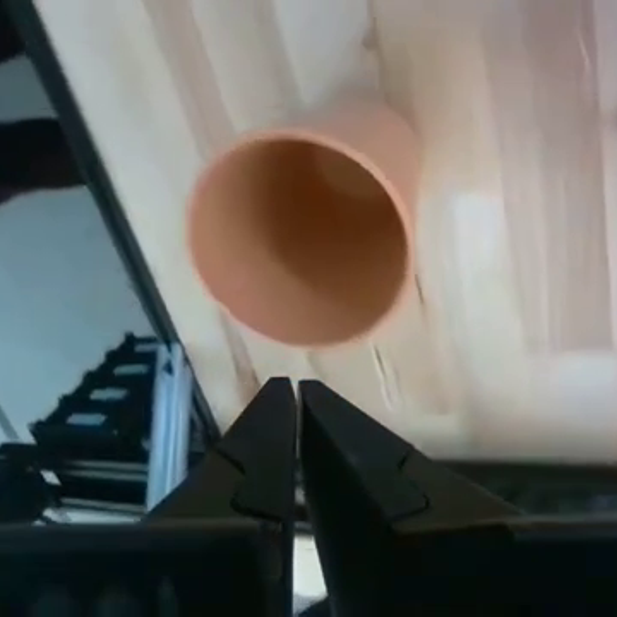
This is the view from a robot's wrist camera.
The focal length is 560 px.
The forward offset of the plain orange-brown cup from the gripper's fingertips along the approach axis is 191 millimeters.
